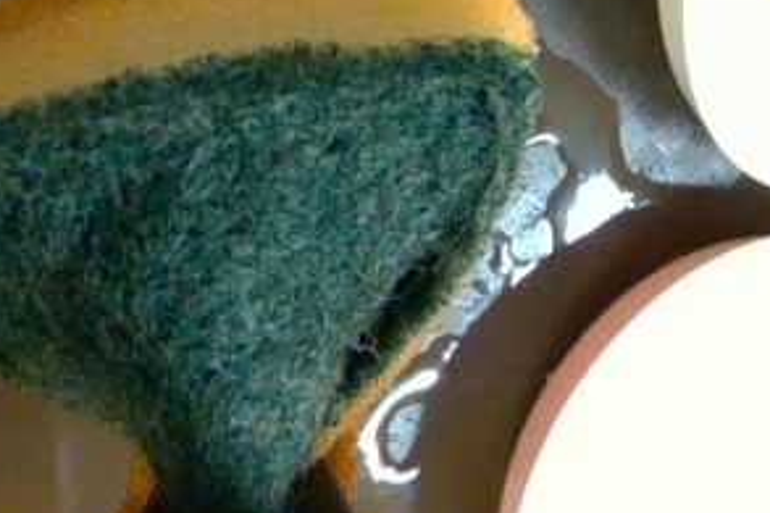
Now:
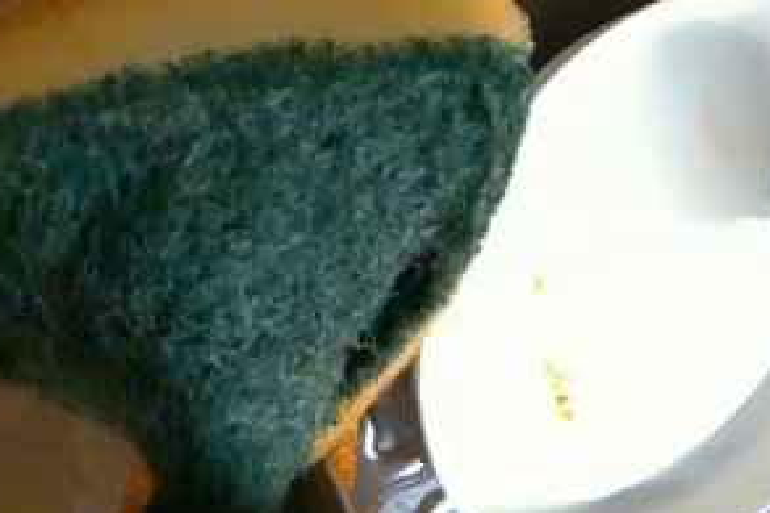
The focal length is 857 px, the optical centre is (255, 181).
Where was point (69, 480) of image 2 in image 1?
hidden
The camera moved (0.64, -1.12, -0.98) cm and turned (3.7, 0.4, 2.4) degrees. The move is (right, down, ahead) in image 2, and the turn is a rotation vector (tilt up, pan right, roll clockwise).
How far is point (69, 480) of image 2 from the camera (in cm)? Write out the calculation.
Match in image 1: hidden, so can't triangulate
Depth by eye ~ 22.2 cm
